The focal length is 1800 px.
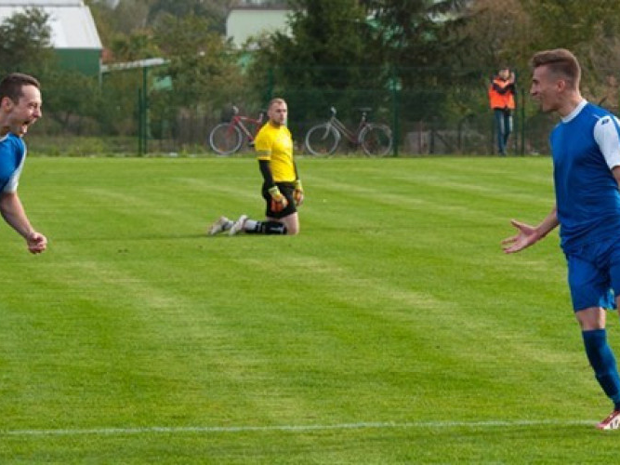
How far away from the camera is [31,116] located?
9.42 meters

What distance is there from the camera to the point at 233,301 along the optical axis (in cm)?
1415

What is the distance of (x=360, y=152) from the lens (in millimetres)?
44467

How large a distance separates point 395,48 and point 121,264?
38.9 m

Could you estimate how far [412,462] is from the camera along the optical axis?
812 centimetres

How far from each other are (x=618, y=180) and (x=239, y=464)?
7.46 ft

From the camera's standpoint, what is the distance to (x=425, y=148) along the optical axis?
149 feet

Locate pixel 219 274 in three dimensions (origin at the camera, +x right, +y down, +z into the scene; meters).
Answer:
(-0.81, 0.38, 16.25)

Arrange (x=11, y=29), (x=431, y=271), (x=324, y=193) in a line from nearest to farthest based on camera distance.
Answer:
1. (x=431, y=271)
2. (x=324, y=193)
3. (x=11, y=29)

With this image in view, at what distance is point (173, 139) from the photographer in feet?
150

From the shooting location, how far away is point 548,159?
4071 centimetres

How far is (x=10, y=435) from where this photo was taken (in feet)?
28.8

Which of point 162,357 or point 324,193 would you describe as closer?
point 162,357

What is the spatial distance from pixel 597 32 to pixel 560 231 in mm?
44860

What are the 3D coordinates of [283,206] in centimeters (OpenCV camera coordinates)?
(-30, -29, 2053)

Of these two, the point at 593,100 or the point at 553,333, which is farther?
the point at 593,100

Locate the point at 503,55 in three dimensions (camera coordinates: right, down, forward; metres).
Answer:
(6.27, -5.74, 58.30)

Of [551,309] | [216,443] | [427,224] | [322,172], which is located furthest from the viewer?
[322,172]

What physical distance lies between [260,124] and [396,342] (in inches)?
1279

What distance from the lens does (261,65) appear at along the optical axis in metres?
52.5

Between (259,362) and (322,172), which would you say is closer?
(259,362)

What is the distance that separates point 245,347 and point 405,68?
3718 centimetres

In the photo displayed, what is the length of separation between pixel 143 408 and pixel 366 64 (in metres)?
43.8
